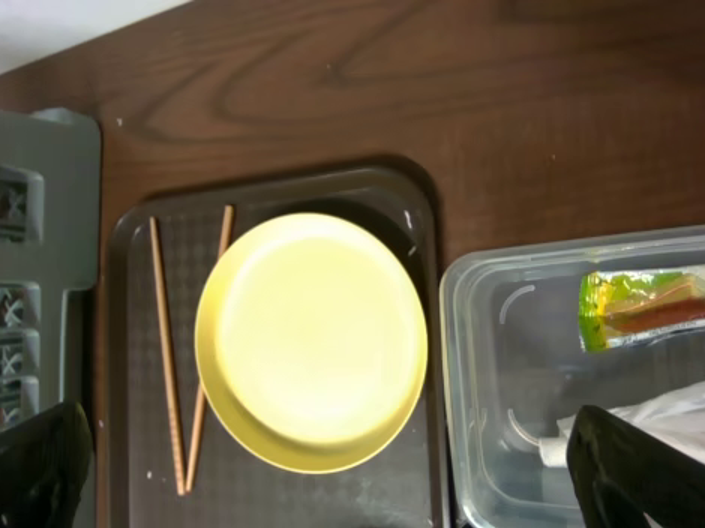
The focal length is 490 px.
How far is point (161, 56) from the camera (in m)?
0.457
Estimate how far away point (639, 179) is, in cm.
29.3
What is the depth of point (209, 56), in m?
0.433
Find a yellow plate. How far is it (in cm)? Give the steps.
Location: (312, 327)
Edges: (311, 213), (311, 471)
Size in the image = 471 − 213 = 258 px
Real size ≈ 18.7 cm
Distance = focal length × real size / size in the image = 490 × 18.7 / 258 = 35.5 cm
